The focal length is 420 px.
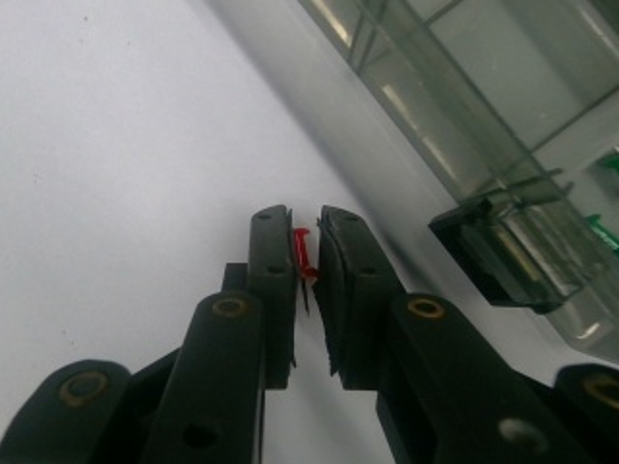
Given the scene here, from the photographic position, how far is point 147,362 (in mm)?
112

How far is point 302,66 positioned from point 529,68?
0.205 feet

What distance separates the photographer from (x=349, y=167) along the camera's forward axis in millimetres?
118

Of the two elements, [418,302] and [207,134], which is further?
[207,134]

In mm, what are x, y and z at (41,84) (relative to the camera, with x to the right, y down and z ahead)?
(-77, -43, 114)

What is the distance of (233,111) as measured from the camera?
117 millimetres

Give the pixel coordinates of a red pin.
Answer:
(302, 258)

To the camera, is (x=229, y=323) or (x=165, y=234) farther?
(x=165, y=234)

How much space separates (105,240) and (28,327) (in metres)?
0.033

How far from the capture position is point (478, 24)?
0.121 meters

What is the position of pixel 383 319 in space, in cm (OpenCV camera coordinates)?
(1.3, 1.5, 7.5)

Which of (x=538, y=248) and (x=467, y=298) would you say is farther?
(x=467, y=298)

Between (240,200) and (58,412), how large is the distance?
0.074 meters

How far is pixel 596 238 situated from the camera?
0.077 metres

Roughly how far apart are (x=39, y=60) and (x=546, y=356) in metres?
0.164

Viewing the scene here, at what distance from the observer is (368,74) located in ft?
0.382

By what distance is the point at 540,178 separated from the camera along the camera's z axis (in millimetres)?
78

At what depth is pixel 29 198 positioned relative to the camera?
0.112 meters
